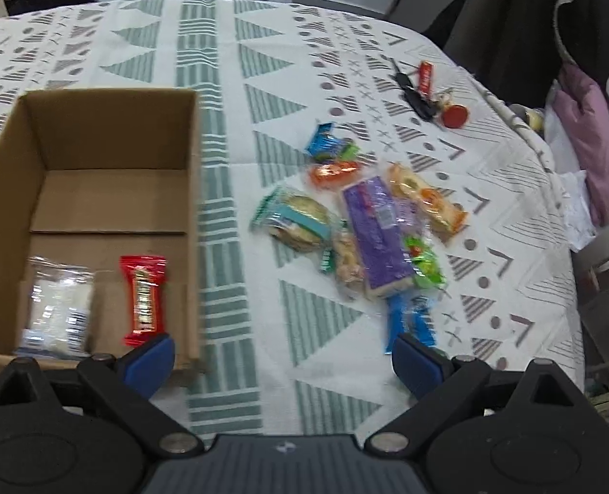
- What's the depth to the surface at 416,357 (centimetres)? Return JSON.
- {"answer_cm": 11.8}
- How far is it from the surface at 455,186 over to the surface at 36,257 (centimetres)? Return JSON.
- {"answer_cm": 46.0}
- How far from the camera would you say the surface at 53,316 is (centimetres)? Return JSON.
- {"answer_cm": 20.2}
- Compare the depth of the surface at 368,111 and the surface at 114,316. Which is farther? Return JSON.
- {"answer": "surface at 368,111"}
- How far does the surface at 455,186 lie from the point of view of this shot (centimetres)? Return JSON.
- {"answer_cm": 42.1}
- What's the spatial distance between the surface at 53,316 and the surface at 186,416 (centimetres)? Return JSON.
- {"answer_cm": 12.0}
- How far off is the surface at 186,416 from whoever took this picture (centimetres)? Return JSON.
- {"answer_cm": 23.0}
